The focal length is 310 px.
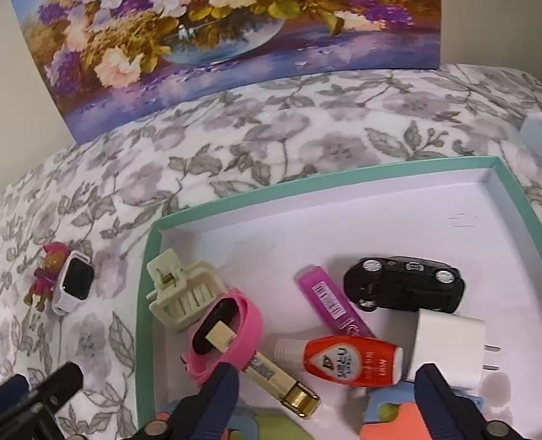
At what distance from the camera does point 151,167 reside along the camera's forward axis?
0.345m

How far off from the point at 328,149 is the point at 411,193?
9.1 cm

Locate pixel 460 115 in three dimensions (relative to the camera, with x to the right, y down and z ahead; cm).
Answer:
(19.9, -12.7, 28.0)

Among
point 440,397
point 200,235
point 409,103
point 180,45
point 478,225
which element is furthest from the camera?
point 180,45

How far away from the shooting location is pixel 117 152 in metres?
0.401

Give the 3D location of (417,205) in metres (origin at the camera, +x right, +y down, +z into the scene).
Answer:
(0.114, -0.015, 0.223)

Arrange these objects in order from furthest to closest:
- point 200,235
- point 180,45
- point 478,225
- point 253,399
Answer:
1. point 180,45
2. point 200,235
3. point 478,225
4. point 253,399

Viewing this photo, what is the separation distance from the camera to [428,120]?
0.282 metres

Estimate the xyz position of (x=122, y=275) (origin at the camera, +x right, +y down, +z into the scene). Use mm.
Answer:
(-142, 44, 264)

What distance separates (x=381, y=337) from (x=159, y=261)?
154 mm

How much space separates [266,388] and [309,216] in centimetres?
13.4

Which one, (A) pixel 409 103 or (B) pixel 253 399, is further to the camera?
(A) pixel 409 103

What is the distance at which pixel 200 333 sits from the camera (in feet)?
0.610

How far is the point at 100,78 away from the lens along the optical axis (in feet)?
1.286

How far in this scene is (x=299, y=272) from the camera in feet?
0.704

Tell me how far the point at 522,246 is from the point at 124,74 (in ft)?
1.726

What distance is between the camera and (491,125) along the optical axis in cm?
26.4

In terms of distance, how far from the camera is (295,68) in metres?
0.380

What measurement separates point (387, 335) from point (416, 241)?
0.247ft

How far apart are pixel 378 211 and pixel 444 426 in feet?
0.599

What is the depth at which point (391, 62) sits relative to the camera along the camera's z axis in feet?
1.161

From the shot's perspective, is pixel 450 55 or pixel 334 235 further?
pixel 450 55

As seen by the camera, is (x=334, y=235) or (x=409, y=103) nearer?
(x=334, y=235)
